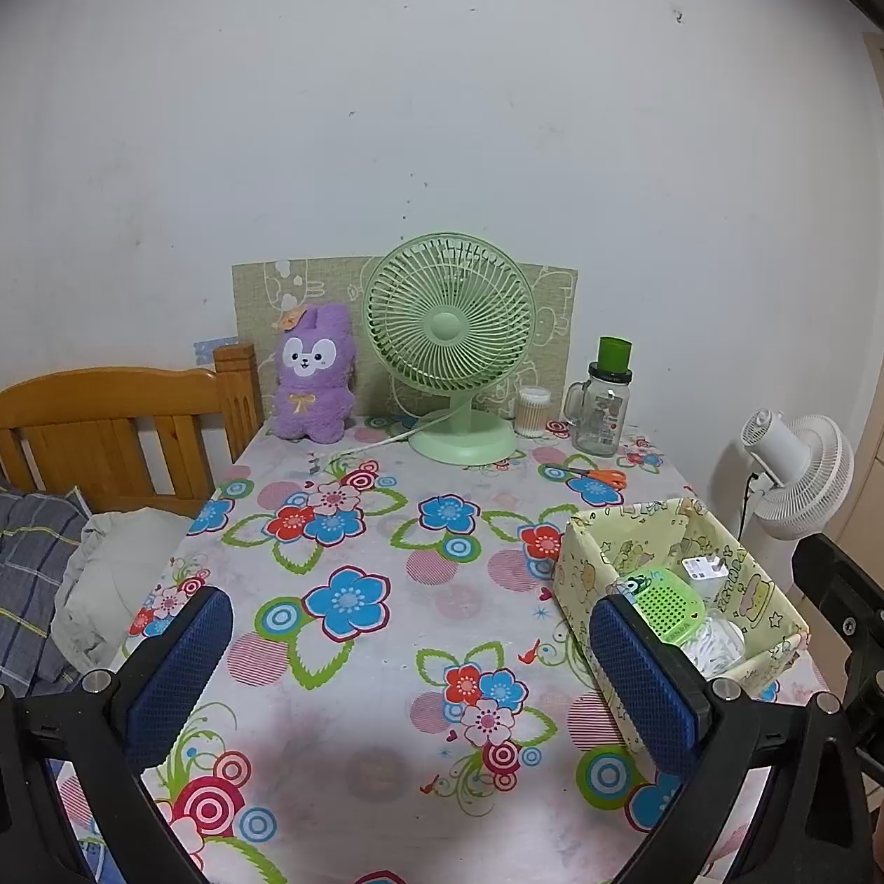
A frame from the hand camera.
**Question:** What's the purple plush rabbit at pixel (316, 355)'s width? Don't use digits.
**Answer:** twelve centimetres

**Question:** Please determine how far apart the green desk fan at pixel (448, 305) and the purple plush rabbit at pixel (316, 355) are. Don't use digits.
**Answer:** twenty-five centimetres

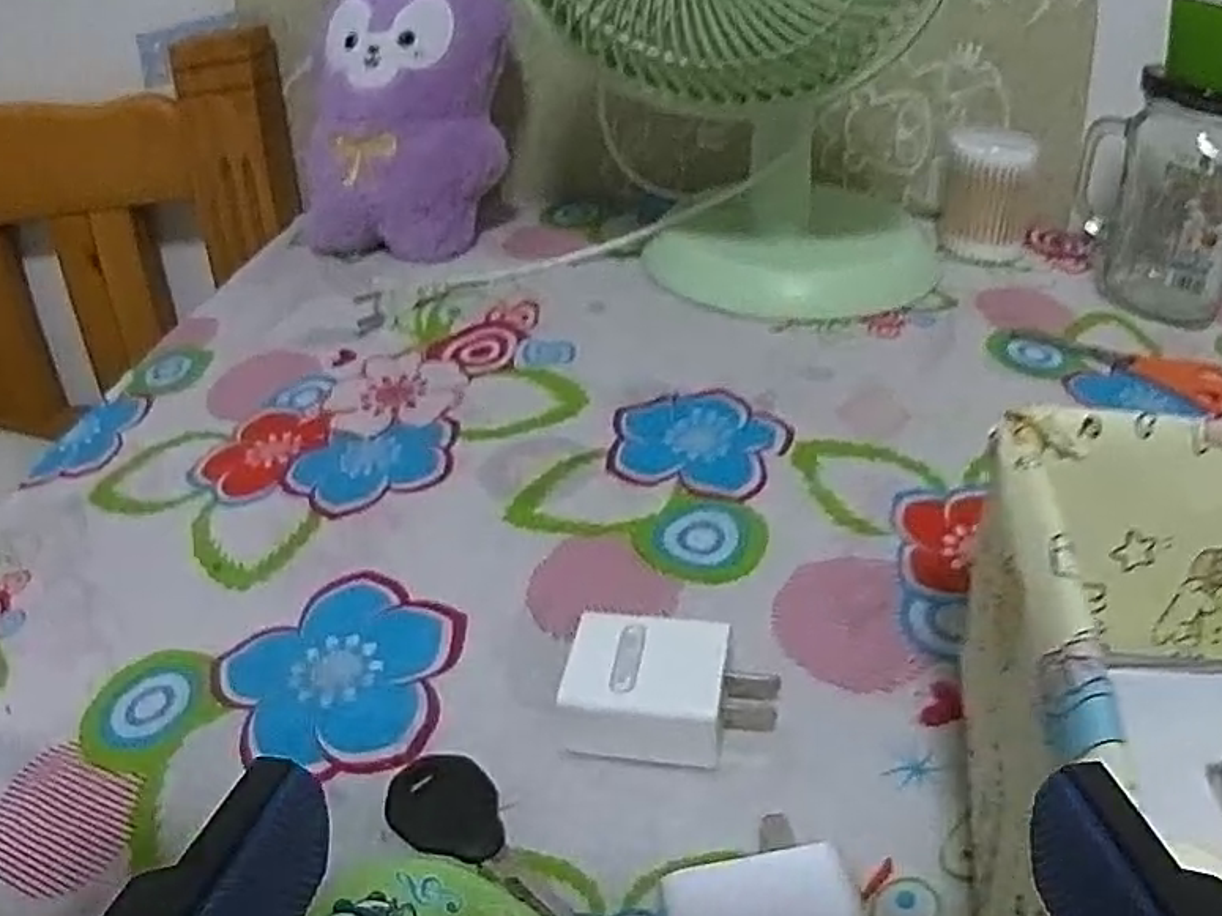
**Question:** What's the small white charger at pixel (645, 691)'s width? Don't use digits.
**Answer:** four centimetres

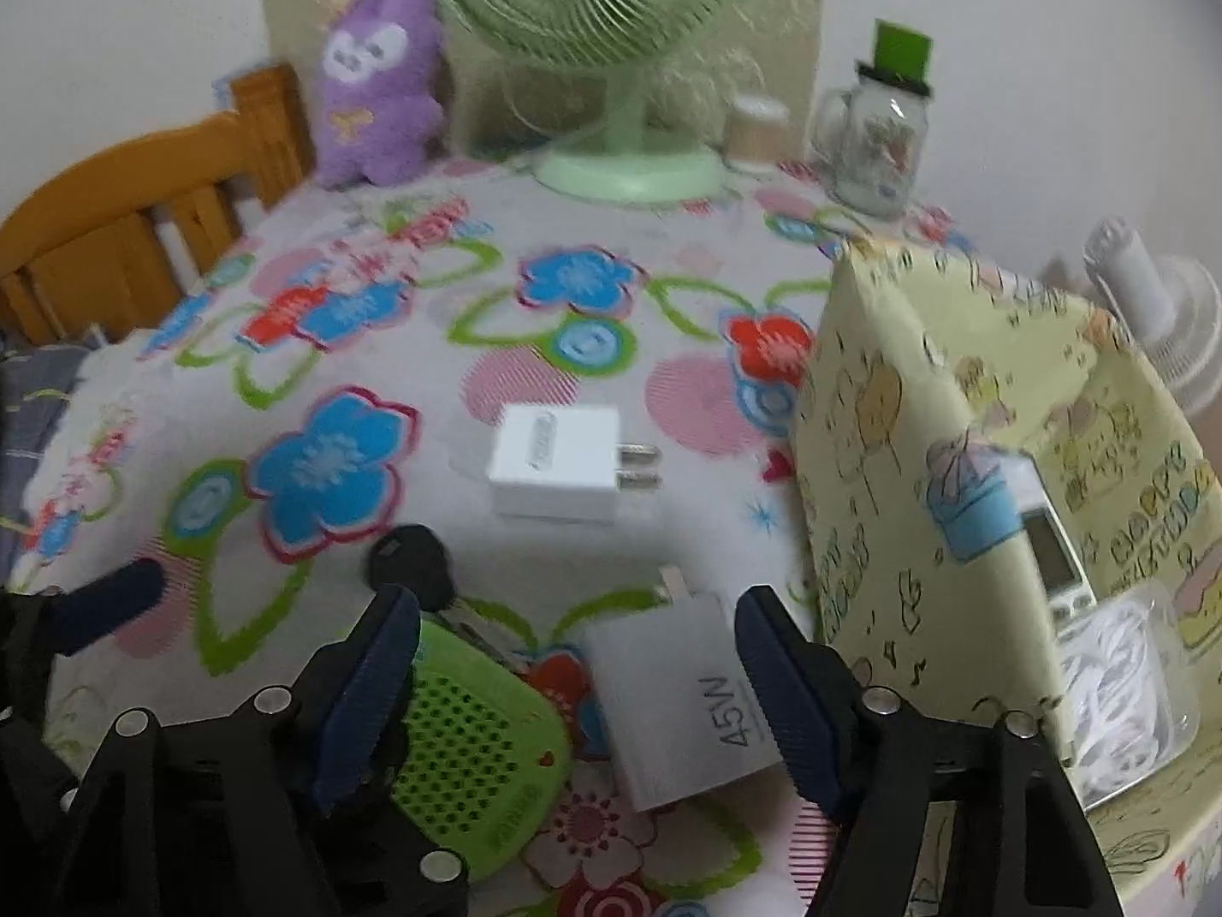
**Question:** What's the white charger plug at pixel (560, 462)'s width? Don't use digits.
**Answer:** four centimetres

